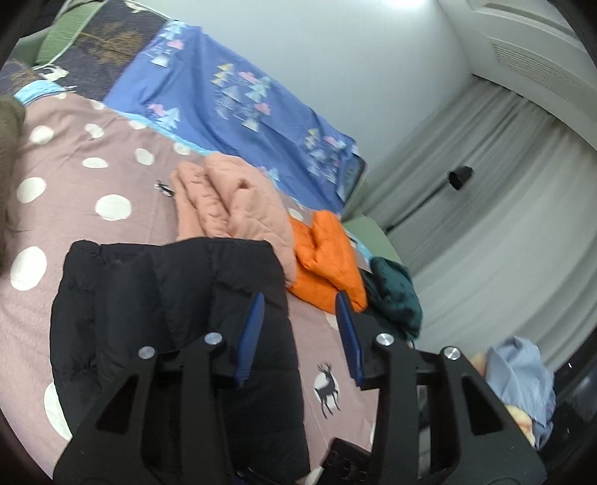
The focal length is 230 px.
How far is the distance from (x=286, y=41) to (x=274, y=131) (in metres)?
0.55

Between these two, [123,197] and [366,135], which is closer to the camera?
[123,197]

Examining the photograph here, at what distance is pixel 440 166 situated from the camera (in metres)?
1.35

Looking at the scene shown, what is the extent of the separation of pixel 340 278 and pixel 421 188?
1.30 m

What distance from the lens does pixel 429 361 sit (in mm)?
66

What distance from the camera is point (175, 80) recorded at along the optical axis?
0.70 meters

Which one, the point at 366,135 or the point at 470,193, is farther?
the point at 366,135

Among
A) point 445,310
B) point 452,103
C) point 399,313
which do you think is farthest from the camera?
point 452,103

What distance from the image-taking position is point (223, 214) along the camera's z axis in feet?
1.12

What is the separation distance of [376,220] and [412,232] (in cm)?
31.3

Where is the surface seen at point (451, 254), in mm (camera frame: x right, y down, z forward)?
(922, 99, 1171)

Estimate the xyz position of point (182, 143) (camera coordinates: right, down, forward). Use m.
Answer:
(-0.429, -0.353, 0.719)

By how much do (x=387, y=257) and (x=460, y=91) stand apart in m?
1.66

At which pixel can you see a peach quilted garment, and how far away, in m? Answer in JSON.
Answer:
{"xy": [231, 201], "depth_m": 0.333}

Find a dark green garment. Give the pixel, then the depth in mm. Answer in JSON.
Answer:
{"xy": [395, 291], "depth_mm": 594}

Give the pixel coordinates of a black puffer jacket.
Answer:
[168, 306]

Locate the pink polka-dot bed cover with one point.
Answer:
(74,179)

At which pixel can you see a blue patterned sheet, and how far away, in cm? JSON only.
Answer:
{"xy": [238, 97], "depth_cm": 89.5}

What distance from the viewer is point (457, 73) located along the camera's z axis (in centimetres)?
121.4

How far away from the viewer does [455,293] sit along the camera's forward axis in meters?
1.09

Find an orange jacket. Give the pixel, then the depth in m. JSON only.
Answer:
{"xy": [328, 253], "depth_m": 0.495}

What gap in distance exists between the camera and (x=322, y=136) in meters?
1.21

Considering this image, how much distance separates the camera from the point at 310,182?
1.27 m
